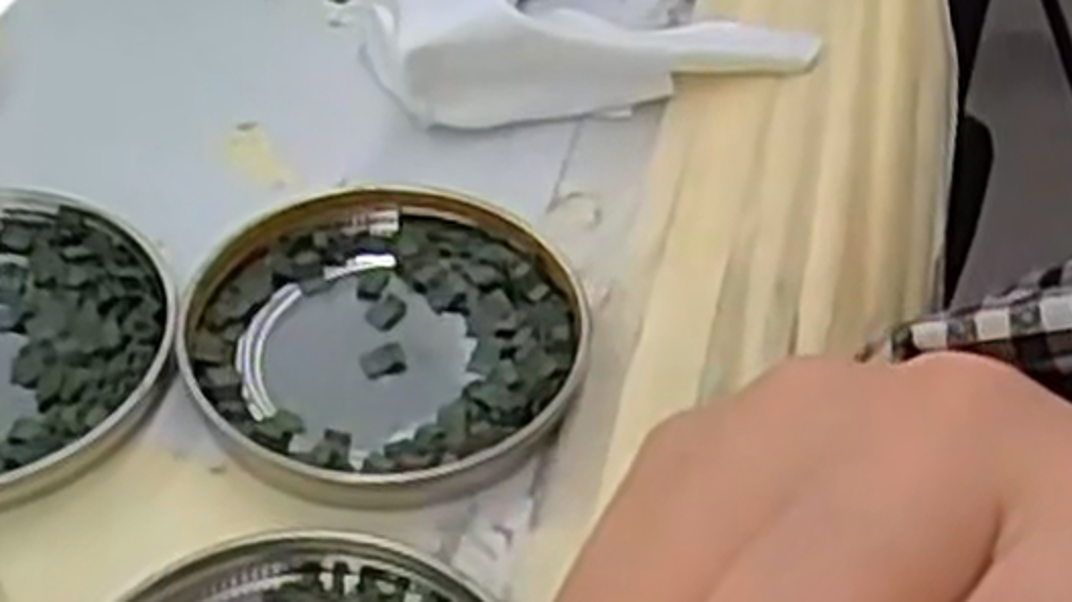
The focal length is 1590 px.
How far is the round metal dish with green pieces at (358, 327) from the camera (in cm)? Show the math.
Opposite edges: (178, 347), (588, 347)
Physical span ≈ 8.2 cm
Span in the image = 588 - 178 = 410 px
Distance from the camera = focal length · physical span / span in the image = 1590 · 8.2 / 410 = 31.8 cm
